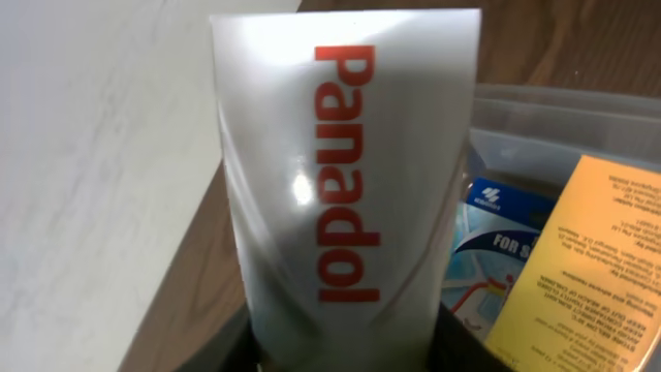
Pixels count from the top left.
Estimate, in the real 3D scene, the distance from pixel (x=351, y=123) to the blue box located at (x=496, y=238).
6.1 inches.
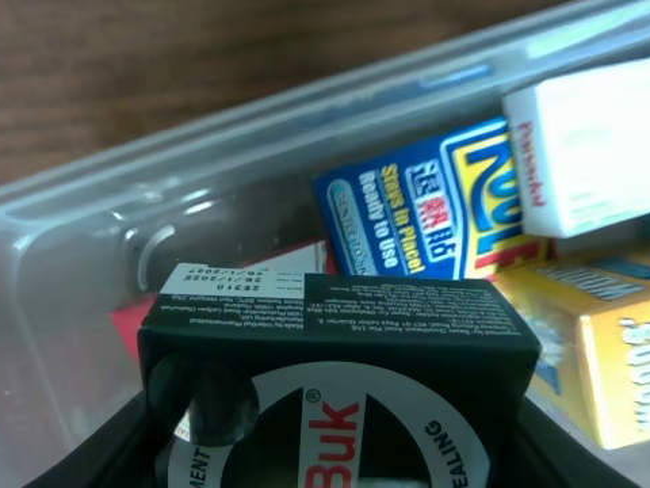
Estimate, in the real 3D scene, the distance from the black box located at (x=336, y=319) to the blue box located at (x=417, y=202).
4.0 inches.
